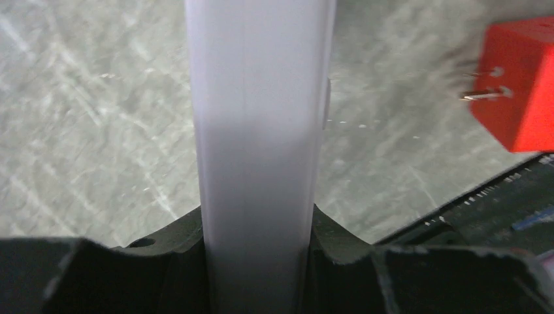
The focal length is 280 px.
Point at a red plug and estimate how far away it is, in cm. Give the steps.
Location: (512, 104)
Edges: (508, 22), (508, 150)
Size in the image = 150 − 22 = 128 px
Physical size ≈ 7.3 cm
Distance = focal length × physical size ÷ size in the image = 280 × 7.3 ÷ 128 = 16.0 cm
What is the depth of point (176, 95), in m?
0.20
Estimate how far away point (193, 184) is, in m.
0.24
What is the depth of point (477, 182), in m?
0.24
